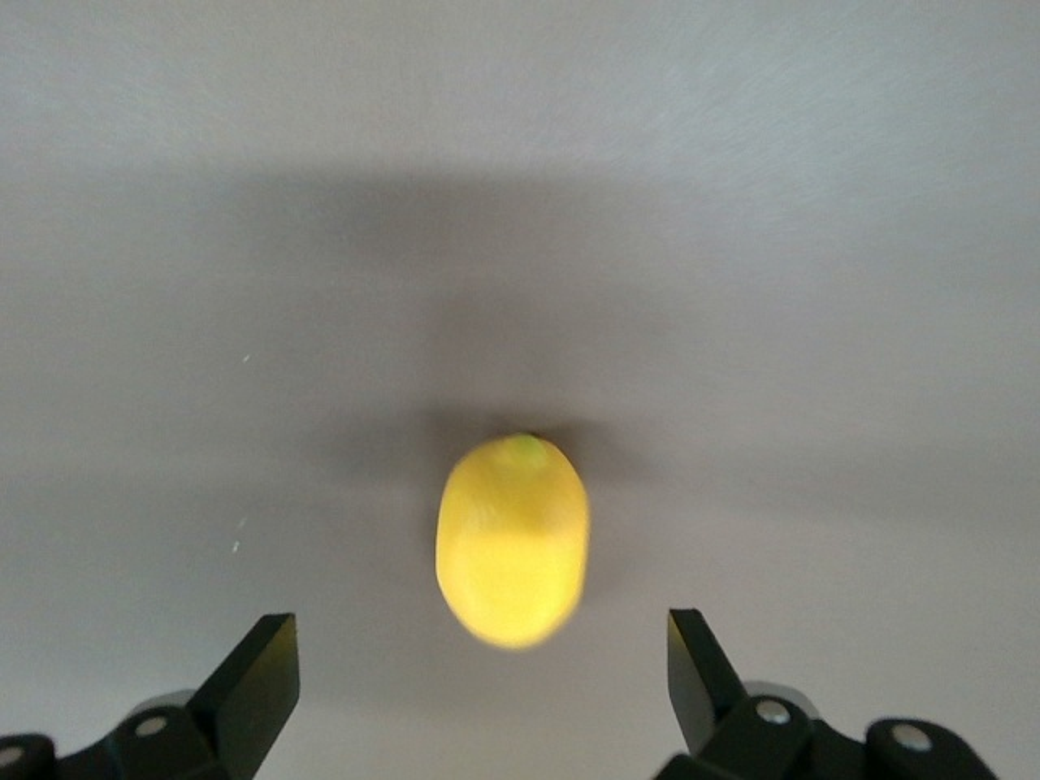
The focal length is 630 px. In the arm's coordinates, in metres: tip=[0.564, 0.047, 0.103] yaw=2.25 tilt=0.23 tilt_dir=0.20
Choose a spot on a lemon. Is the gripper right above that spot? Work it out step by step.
Lemon: pixel (514, 502)
Where the gripper would land: (513, 496)
Offset right in the picture ≈ 0.001 m
Offset up in the picture ≈ -0.002 m
Picture right, in the arm's axes = (cos(yaw), sin(yaw)) = (cos(2.25), sin(2.25)) = (-0.628, 0.778)
Picture up, in the arm's axes = (-sin(yaw), cos(yaw)) = (-0.778, -0.628)
Move = offset right × picture right + offset up × picture up = 0.001 × (-0.628, 0.778) + (-0.002) × (-0.778, -0.628) = (0.001, 0.002) m
Target = tip + move = (0.564, 0.047) + (0.001, 0.002) = (0.565, 0.049) m
Length of the move = √(0.001² + 0.002²) = 0.002 m
Lined up (within 0.02 m)? 0.002 < 0.02, so yes
